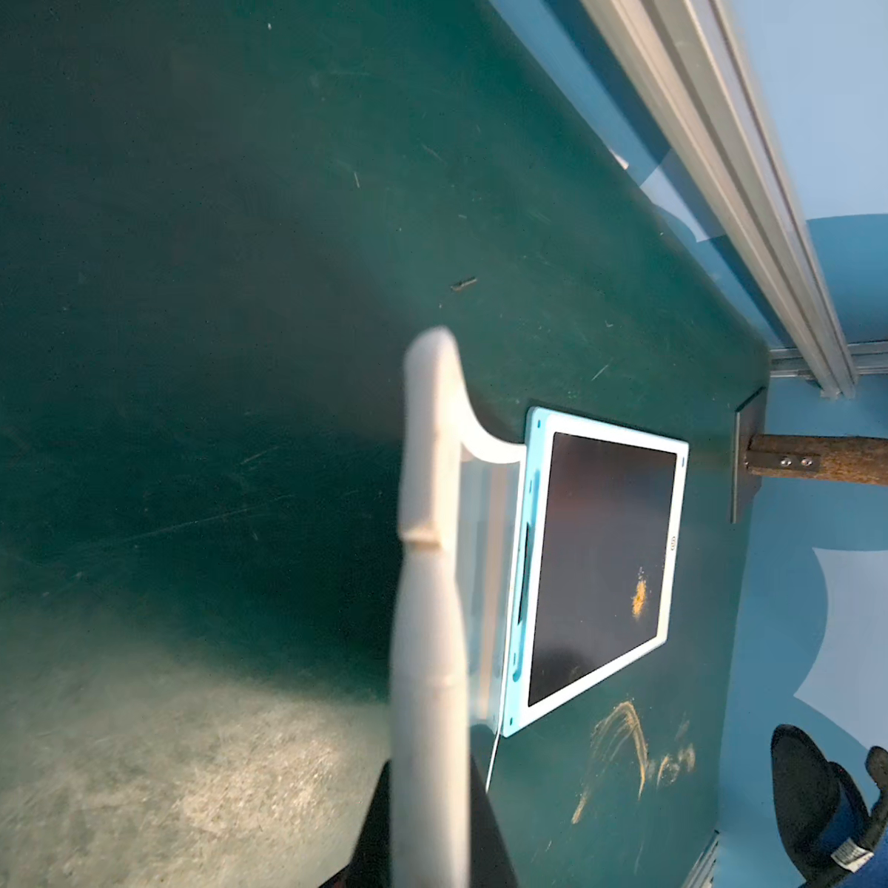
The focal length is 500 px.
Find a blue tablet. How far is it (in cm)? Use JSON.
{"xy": [603, 494], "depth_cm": 36.1}
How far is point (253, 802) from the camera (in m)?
0.19
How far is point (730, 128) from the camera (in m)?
0.24
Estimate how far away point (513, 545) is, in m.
0.29
